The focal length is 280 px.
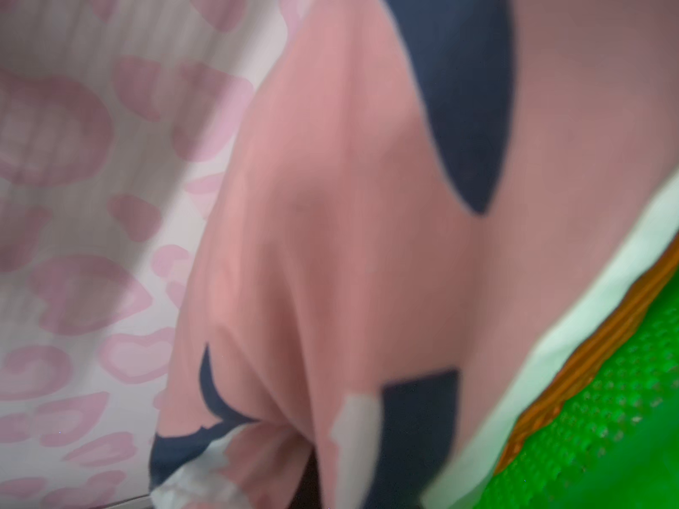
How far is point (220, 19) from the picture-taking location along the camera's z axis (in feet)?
0.591

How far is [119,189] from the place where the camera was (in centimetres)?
20.1

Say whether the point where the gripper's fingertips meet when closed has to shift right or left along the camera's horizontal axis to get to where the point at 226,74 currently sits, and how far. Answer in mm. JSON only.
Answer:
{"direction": "left", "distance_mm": 81}

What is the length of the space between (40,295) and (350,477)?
260 mm

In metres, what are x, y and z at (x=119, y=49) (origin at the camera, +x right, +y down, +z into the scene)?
(-0.122, -0.108, 0.167)

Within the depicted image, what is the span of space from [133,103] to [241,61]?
7.1 centimetres

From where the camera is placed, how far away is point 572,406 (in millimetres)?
131

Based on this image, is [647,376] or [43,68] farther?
[43,68]

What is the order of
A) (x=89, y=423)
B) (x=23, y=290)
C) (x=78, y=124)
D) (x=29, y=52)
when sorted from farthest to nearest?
(x=89, y=423), (x=23, y=290), (x=78, y=124), (x=29, y=52)

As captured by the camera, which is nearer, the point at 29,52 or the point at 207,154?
the point at 29,52

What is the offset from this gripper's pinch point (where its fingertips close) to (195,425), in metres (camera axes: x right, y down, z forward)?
(-0.066, 0.017, 0.029)

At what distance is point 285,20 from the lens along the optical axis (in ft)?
0.639

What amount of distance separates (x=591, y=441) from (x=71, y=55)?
1.023 ft

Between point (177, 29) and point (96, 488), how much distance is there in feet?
1.398

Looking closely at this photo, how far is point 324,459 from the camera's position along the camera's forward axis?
0.229 ft

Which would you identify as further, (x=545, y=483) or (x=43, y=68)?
(x=43, y=68)

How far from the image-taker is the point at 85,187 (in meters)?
0.193

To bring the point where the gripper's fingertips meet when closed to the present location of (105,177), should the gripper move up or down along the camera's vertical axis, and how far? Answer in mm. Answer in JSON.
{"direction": "up", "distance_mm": 97}

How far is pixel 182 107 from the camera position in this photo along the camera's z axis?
19.4 centimetres

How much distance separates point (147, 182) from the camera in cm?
20.6

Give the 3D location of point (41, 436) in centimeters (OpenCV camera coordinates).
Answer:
(-26.2, 15.1, 27.0)

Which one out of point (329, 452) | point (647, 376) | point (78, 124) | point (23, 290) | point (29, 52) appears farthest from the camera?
point (23, 290)

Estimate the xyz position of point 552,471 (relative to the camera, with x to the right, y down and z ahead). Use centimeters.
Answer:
(10.0, 9.4, 12.7)

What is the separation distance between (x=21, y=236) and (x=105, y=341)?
9.5 cm

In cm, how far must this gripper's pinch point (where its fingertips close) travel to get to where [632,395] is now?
12.3

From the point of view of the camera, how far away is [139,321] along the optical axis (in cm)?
25.2

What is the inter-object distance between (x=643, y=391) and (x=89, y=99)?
12.22 inches
